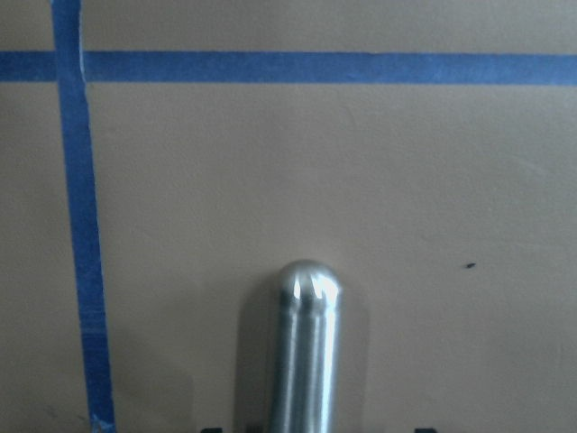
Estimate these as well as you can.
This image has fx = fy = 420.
Along the camera's viewing axis, the surface at [489, 266] is 5.9 inches out.
The surface at [393, 98] and the surface at [441, 402] differ in depth, and the closer of them is the surface at [393, 98].
The distance from the camera to the surface at [215, 387] is 6.2 inches.
Straight-line distance, the surface at [77, 199] to the surface at [549, 232]: 6.5 inches.
Going straight from the surface at [489, 266] to the surface at [393, 98] covers 2.7 inches.
Taking depth into account, the surface at [441, 402] and the surface at [311, 308] are 2.7 inches apart.
The depth at the surface at [77, 199] is 5.7 inches.
